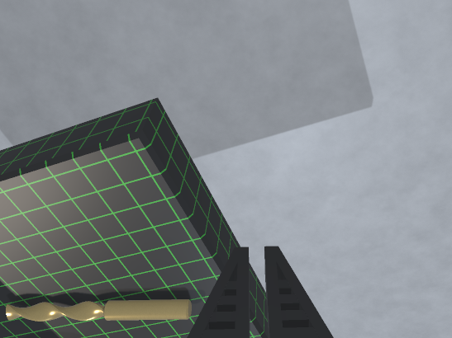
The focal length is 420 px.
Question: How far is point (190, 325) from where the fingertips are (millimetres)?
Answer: approx. 104 millimetres

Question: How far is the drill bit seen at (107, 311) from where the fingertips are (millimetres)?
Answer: approx. 106 millimetres

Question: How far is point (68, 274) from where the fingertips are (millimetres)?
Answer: approx. 113 millimetres

